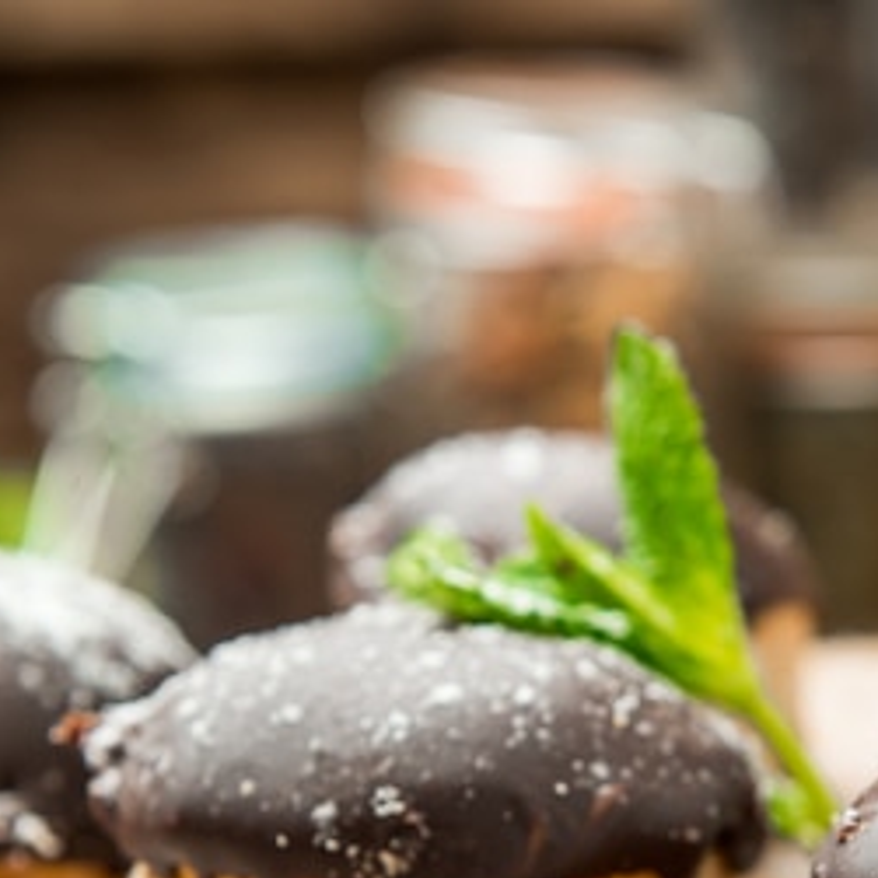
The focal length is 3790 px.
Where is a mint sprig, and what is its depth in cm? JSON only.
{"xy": [638, 578], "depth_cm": 42.9}
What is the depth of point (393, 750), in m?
0.401
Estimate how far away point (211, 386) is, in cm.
59.1
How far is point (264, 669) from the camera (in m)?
0.416
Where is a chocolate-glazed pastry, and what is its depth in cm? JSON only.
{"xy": [421, 844], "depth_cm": 39.8}
